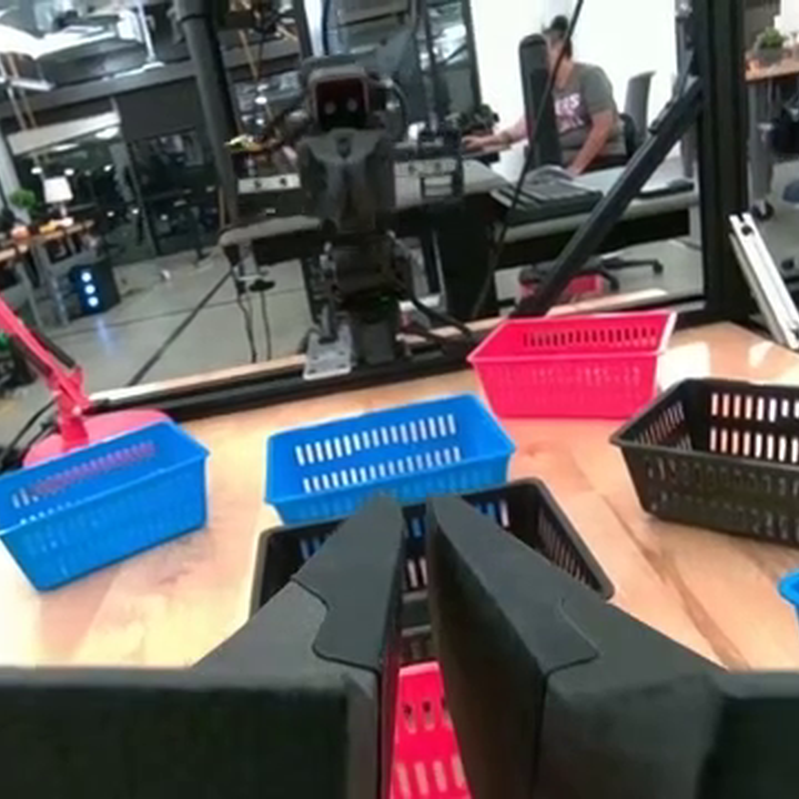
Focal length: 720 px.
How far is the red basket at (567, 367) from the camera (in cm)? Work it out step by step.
Physical span ≈ 13.6 cm
Edges: (478, 373), (656, 364)
Apparent span = √((656 - 478)² + (373 - 364)²) = 178 px
Distance = focal length · physical span / apparent span = 720 · 13.6 / 178 = 55.0 cm
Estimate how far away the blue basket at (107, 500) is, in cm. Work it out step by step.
Physical span ≈ 13.8 cm
Edges: (3, 540), (204, 471)
Apparent span = √((204 - 3)² + (540 - 471)²) = 213 px
Distance = focal length · physical span / apparent span = 720 · 13.8 / 213 = 46.6 cm
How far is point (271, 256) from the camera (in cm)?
118.8
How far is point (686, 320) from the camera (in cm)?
73.5
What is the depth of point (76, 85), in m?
4.375
